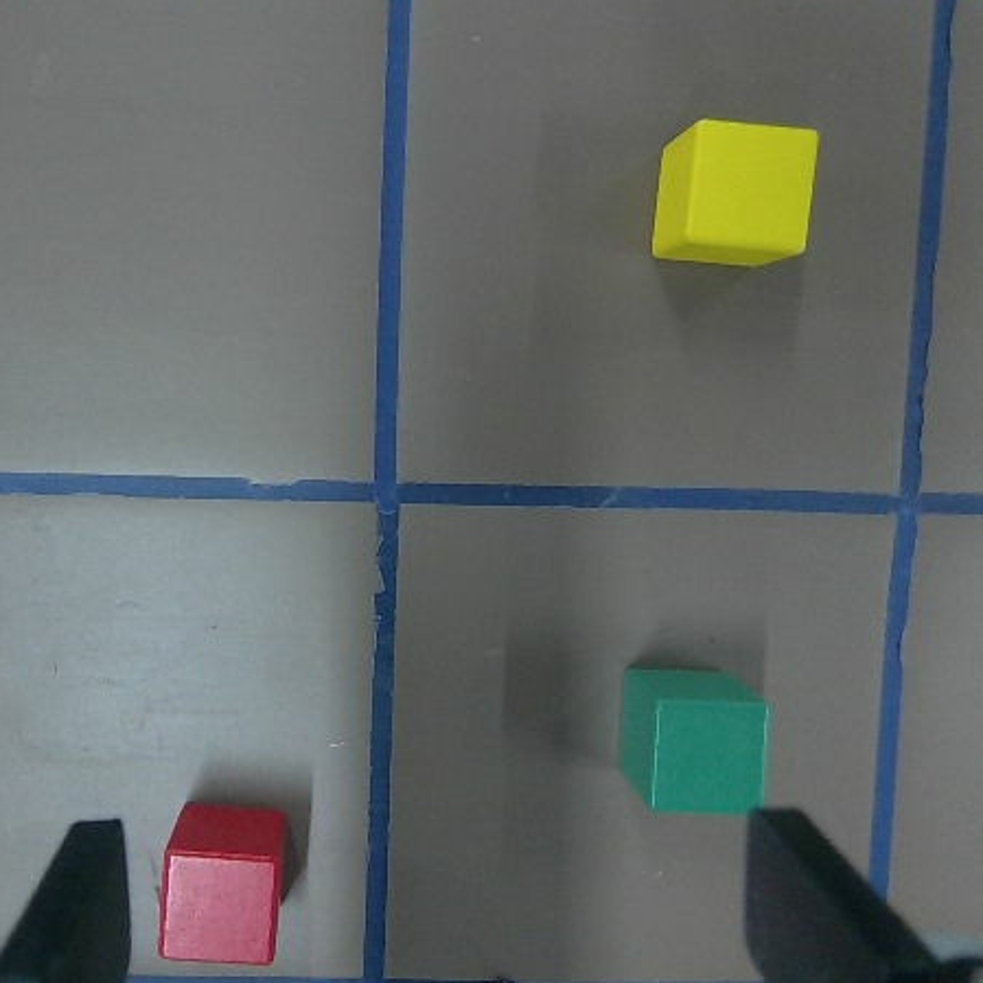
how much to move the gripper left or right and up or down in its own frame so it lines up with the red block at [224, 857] 6.7 cm to the left; 13.8 cm down
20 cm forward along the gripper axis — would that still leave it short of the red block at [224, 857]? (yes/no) yes
